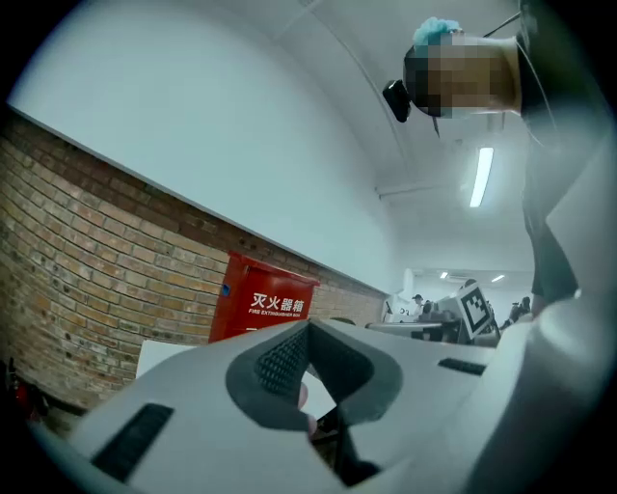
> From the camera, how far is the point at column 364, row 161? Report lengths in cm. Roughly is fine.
172
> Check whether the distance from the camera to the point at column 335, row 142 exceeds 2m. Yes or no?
no
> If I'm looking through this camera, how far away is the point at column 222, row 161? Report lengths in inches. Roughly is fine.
22
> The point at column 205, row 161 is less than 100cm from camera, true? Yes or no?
yes
